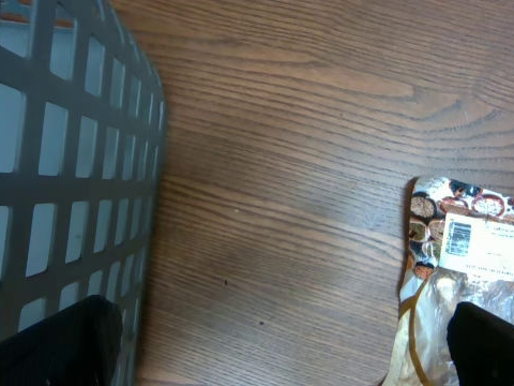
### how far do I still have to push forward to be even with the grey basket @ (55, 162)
5.8 cm

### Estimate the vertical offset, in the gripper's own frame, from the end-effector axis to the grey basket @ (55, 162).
2.3 cm up

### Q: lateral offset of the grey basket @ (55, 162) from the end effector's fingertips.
8.9 cm to the left

